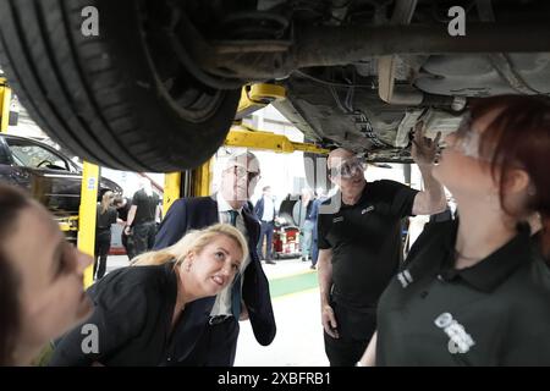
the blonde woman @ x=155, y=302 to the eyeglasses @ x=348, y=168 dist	1.15 m
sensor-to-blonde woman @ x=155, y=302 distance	2.03 m
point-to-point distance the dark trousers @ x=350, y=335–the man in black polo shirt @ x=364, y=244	0.40 m
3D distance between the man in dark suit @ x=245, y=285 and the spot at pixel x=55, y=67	1.23 m
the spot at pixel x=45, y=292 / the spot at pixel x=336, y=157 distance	1.68 m
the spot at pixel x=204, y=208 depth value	2.68 m
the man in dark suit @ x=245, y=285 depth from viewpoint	2.57 m
